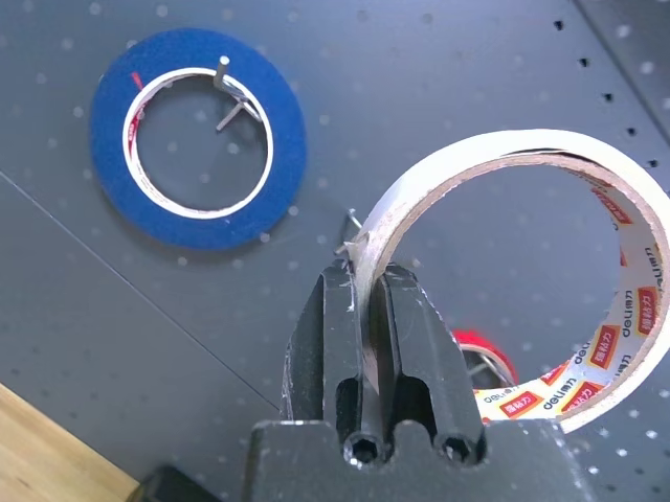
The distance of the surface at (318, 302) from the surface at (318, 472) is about 4cm.
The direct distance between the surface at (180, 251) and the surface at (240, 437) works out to 14cm.
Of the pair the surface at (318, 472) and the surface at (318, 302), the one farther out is the surface at (318, 302).
